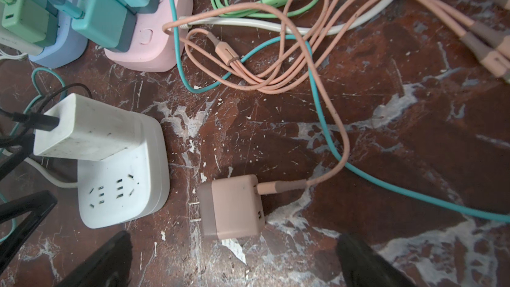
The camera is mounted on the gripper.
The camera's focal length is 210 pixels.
Question: If this photo were rotated 90 degrees clockwise, would the tan plug at [235, 207] be above or below the white charger at [88, 127]?
Answer: Below.

Question: In a photo editor, should I drag the white charger at [88, 127] left or right to bring it horizontally closer to the tan plug at [235, 207]?
Answer: Right.

Question: If this image were projected onto a see-through screen, is the white socket at [123, 188] on the left or right for viewers on the projector's side?
Answer: Left.

Question: Cropping in from just one edge, from which edge, top or bottom, would the tan plug at [235, 207] survive longer than the white charger at [88, 127]?
Answer: Top.

